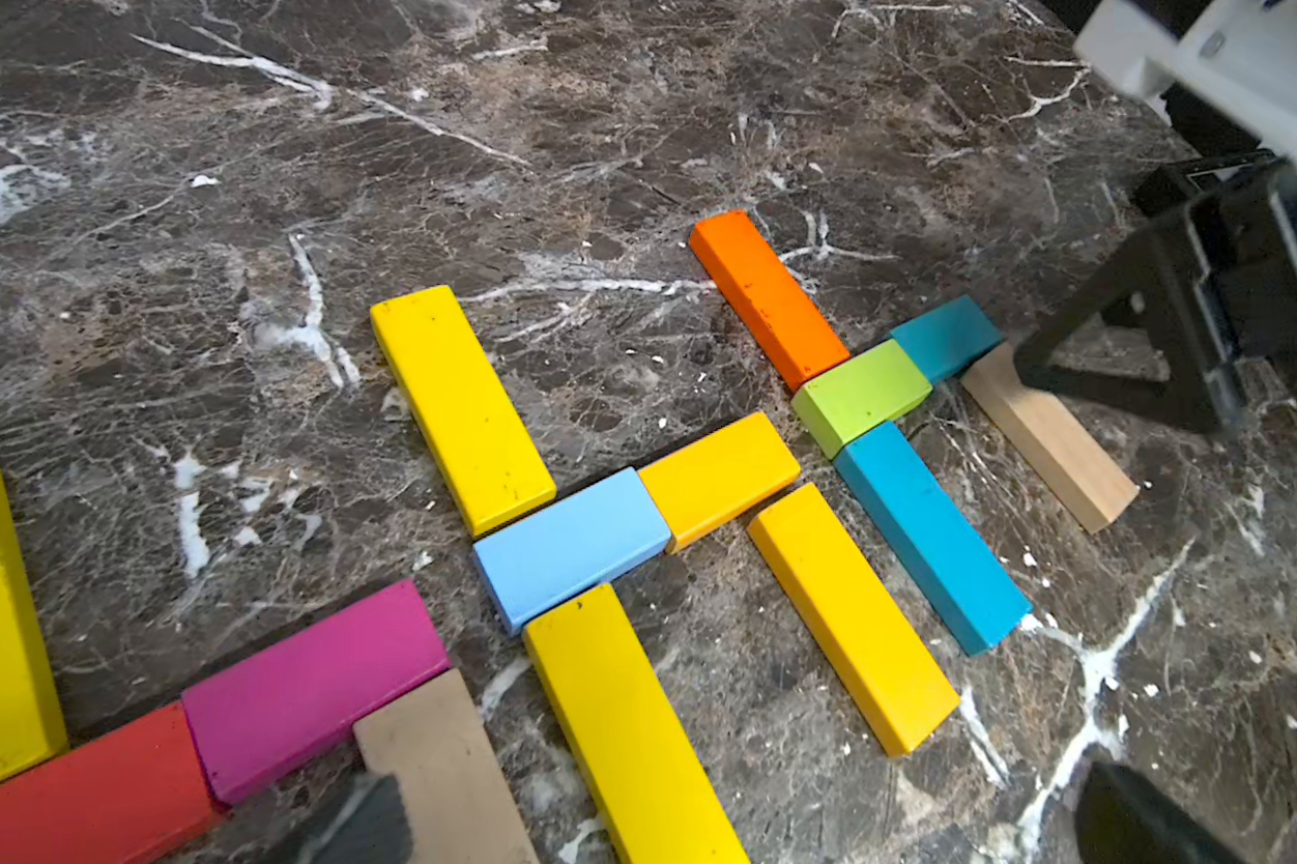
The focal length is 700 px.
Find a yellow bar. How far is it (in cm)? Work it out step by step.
Pixel: (631, 755)
Opposite edges: (587, 786), (688, 737)
Size in the image = sqrt((688 - 587)^2 + (786 - 737)^2) = 112 px
True size ≈ 3.2 cm
Depth = focal length * true size / size in the image = 700 * 3.2 / 112 = 20.0 cm
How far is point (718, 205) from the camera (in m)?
0.36
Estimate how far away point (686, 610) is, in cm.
24.9
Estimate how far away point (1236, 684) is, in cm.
30.5
